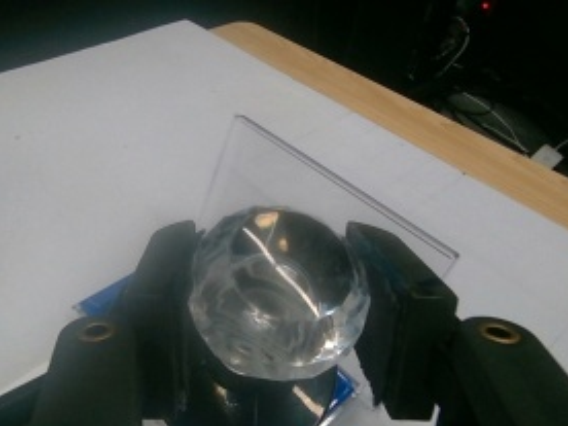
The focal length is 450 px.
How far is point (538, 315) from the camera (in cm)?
27.1
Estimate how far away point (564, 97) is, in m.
1.489
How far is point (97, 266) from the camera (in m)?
0.289
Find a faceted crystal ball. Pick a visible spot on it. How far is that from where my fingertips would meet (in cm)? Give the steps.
Where the fingertips would meet: pixel (268, 281), depth ≈ 11.2 cm
Faceted crystal ball: pixel (278, 297), depth ≈ 8.7 cm
Forward = object depth − fingertip depth = 8.7 − 11.2 = -2.5 cm
Right of the fingertips ≈ 0.0 cm
Down from the fingertips ≈ 0.1 cm
Straight-line distance = √(forward² + right² + down²) = √((-2.5)² + 0.0² + 0.1²) = 2.5 cm
